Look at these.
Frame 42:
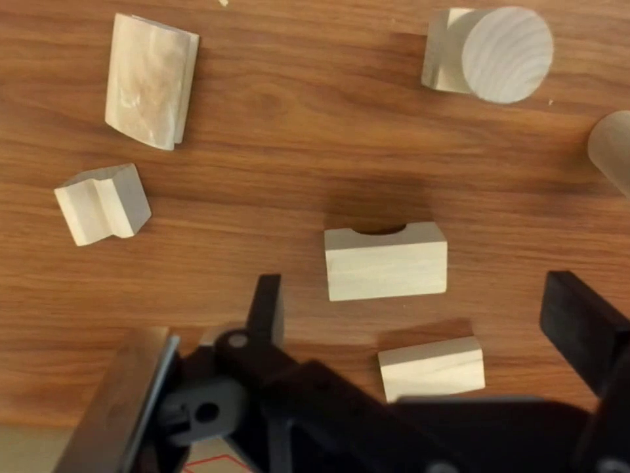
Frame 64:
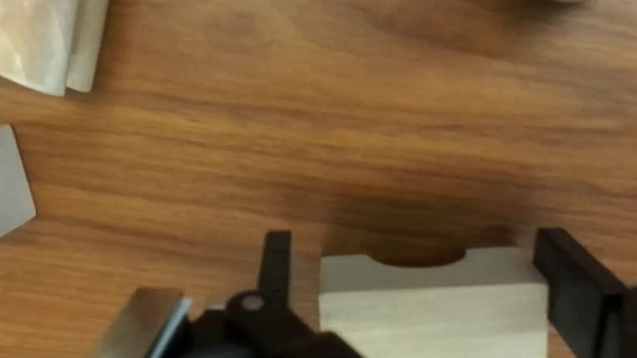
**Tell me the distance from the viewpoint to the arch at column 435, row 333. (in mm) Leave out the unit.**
153

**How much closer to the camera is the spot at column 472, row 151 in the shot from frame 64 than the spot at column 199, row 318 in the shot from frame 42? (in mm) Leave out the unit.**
119

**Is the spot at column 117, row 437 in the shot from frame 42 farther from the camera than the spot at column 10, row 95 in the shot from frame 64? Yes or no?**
no

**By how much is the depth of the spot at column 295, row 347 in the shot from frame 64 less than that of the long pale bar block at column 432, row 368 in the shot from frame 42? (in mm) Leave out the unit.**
190

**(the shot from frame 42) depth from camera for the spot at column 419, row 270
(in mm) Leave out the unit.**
240

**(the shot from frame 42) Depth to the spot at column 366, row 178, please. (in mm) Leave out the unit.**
259

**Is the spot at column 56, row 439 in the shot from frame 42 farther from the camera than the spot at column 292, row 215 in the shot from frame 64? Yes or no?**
yes

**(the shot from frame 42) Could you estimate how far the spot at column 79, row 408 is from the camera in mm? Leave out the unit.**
325

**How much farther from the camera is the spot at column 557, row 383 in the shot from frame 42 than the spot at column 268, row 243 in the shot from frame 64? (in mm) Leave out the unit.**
161

